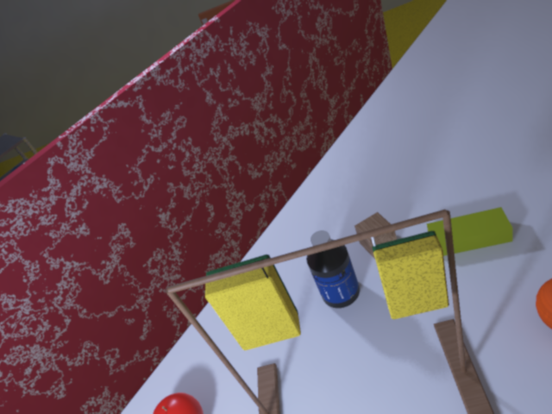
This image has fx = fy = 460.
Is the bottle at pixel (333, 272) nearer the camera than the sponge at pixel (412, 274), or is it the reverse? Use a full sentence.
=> Comparing how far the bottle at pixel (333, 272) and the sponge at pixel (412, 274) are from the camera, the nearer is the sponge.
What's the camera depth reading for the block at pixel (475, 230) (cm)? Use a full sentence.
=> The block at pixel (475, 230) lies at roughly 73.6 cm from the camera.
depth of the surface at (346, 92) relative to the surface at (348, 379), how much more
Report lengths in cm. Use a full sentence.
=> From the viewpoint, the surface at (346, 92) is farther than the surface at (348, 379) by approximately 91.1 cm.
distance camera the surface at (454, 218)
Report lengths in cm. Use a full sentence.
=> Looking through the camera, the surface at (454, 218) is about 76.8 cm away.
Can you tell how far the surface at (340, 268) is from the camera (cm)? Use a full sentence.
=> In camera coordinates, the surface at (340, 268) has a depth of 69.5 cm.
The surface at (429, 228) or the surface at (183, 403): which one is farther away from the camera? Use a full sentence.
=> For the surface at (429, 228) versus the surface at (183, 403), the deeper object is the surface at (429, 228).
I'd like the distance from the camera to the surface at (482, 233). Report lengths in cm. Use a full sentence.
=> The estimated depth of the surface at (482, 233) from the camera is 72.8 cm.
